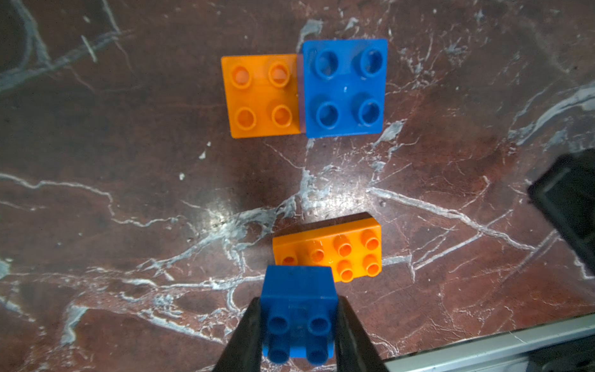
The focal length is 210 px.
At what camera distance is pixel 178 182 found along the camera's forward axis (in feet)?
0.36

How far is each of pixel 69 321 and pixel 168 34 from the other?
16.2cm

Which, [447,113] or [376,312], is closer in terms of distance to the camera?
[447,113]

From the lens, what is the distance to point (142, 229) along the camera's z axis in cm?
11.6

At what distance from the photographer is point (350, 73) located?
0.259 ft

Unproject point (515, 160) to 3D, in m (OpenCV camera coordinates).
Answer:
(0.138, -0.015, 0.135)

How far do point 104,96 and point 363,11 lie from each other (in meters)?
0.12

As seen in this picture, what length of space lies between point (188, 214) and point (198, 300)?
55mm

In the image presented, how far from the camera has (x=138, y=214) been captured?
11.4 cm

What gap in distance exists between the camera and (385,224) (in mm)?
137

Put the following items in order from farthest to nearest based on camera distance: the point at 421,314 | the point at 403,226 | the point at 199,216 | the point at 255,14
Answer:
the point at 421,314 → the point at 403,226 → the point at 199,216 → the point at 255,14

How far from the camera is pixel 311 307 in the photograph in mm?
87

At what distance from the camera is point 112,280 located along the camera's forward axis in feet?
0.40

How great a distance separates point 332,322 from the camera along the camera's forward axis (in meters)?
0.09

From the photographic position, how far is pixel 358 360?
6.1cm

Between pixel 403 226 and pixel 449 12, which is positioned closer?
pixel 449 12

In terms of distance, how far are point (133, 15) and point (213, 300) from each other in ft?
0.47

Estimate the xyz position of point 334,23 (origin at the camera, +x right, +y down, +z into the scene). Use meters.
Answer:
(0.017, -0.071, 0.100)

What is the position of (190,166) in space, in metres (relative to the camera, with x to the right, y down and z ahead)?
(-0.055, -0.009, 0.110)

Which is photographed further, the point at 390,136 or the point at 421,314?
the point at 421,314

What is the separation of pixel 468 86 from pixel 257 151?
0.12 m

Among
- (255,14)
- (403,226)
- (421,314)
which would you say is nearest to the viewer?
(255,14)

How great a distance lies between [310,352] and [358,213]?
0.07 meters
